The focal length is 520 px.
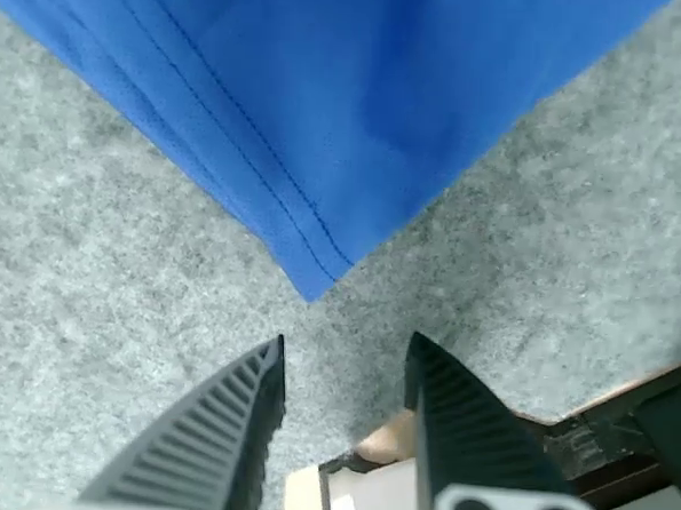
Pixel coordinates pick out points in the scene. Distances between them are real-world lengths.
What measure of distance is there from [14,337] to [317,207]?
10.0cm

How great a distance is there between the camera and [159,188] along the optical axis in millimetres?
140

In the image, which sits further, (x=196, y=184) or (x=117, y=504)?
(x=196, y=184)

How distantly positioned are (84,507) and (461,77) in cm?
12.1

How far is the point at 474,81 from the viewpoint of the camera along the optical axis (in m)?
0.135

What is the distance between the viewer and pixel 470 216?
167 millimetres

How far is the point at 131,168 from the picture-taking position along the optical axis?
135 mm

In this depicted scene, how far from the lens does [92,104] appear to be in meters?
0.125

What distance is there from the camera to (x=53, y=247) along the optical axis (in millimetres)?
142

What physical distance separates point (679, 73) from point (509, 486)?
123 mm

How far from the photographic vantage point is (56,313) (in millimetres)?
153

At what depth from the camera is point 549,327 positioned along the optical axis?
0.663ft

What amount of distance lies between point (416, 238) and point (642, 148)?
7.1cm

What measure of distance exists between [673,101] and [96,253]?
0.167 metres

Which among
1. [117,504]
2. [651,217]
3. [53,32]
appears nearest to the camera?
[117,504]

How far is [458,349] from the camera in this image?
0.649ft

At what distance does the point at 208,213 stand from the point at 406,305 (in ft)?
0.250

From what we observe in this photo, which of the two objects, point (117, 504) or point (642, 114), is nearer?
point (117, 504)

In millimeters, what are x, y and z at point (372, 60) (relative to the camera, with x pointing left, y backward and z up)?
(-8, -128, 48)

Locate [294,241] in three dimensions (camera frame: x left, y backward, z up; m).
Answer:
(0.014, -0.160, 0.004)

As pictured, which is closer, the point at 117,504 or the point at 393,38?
the point at 117,504

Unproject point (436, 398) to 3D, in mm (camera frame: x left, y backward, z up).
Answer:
(-19, -105, -29)

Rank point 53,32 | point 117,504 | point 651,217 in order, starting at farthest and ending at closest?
point 651,217, point 53,32, point 117,504
